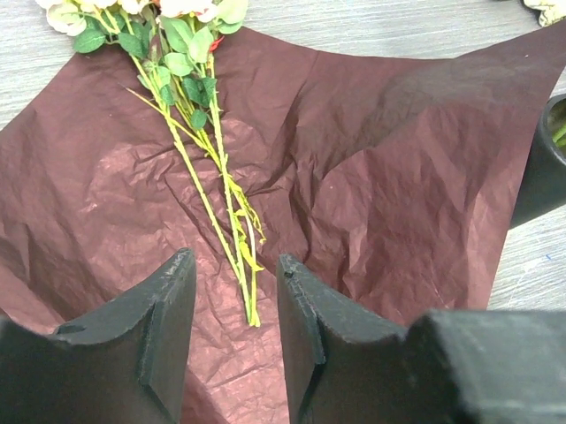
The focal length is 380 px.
> Coming at the bouquet at [169, 33] from the side nearest the gripper: is that from the right or left in the image?
right
> Sharing only one half of the picture, right or left, which half would mostly show the bouquet at [169, 33]?
left
> To push the dark red wrapping paper at [377, 141] off the farther of the photo's left and right edges, which side of it do I poke, right or left?
right
> Suppose a robot must pull the dark red wrapping paper at [377, 141], not push it, so it lines up with the image centre. Which side of the dark red wrapping paper at [377, 141] should the gripper hold, right or left?
left
